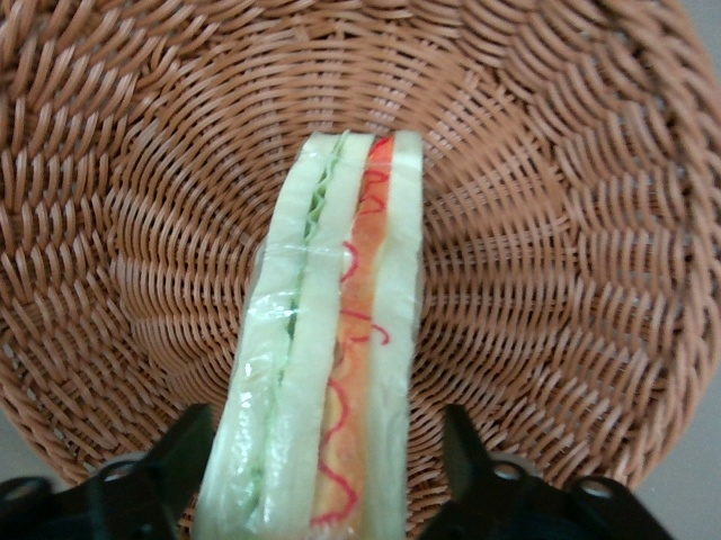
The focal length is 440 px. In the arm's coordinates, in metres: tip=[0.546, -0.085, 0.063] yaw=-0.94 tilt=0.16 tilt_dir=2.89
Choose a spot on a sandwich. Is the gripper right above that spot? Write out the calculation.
Sandwich: at (337, 336)
Spot straight below the gripper: (349, 358)
Offset right in the picture ≈ 0.010 m, after correcting for the viewing angle (in raw pixels, the point is left of the landing spot)
Offset up in the picture ≈ 0.046 m
Picture right, in the arm's axes = (cos(yaw), sin(yaw)) = (cos(-0.94), sin(-0.94)) = (0.590, -0.808)
Picture up, in the arm's axes = (-sin(yaw), cos(yaw)) = (0.808, 0.590)
Move = offset right × picture right + offset up × picture up = 0.010 × (0.590, -0.808) + 0.046 × (0.808, 0.590) = (0.043, 0.019) m
New position = tip + move = (0.546, -0.085) + (0.043, 0.019) = (0.589, -0.066) m
Distance to move = √(0.043² + 0.019²) = 0.047 m
Lined up (within 0.02 m)? 0.047 ≥ 0.02, so no
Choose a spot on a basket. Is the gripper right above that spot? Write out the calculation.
Basket: at (540, 225)
Spot straight below the gripper: (349, 358)
Offset right in the picture ≈ 0.083 m
Offset up in the picture ≈ 0.064 m
Picture right, in the arm's axes = (cos(yaw), sin(yaw)) = (cos(-0.94), sin(-0.94)) = (0.590, -0.808)
Picture up, in the arm's axes = (-sin(yaw), cos(yaw)) = (0.808, 0.590)
Move = offset right × picture right + offset up × picture up = 0.083 × (0.590, -0.808) + 0.064 × (0.808, 0.590) = (0.101, -0.029) m
New position = tip + move = (0.546, -0.085) + (0.101, -0.029) = (0.647, -0.114) m
Distance to move = √(0.101² + (-0.029)²) = 0.105 m
Lined up (within 0.02 m)? 0.105 ≥ 0.02, so no
